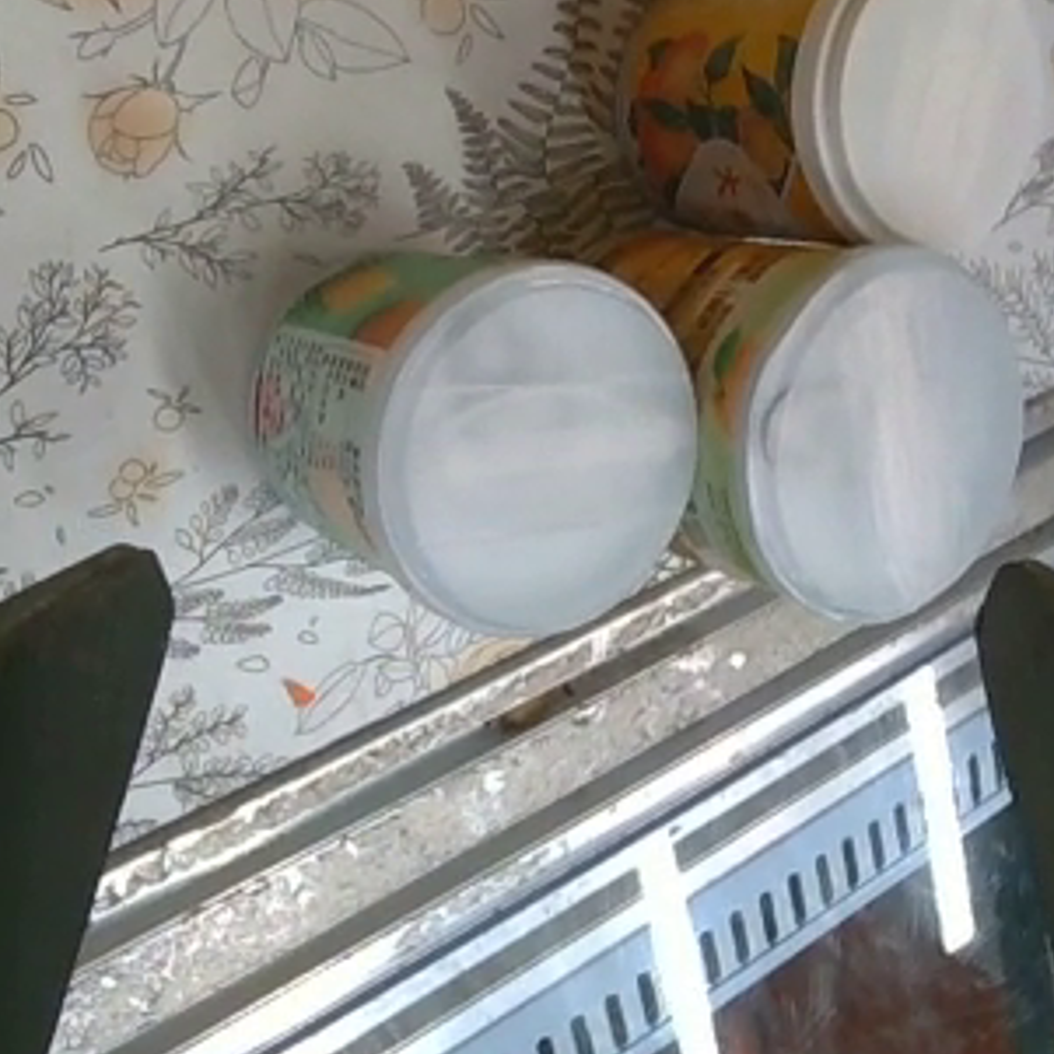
Query: Along the image's horizontal, which way should someone push the green-and-orange small can seen at (477, 446) to move it toward the fruit-pictured orange small can seen at (838, 96), right or left?
Result: right
Query: Using pixel coordinates with the origin at the top-left corner, does the fruit-pictured orange small can seen at (838, 96) have a larger x value than the green-and-orange small can seen at (477, 446)?
Result: yes
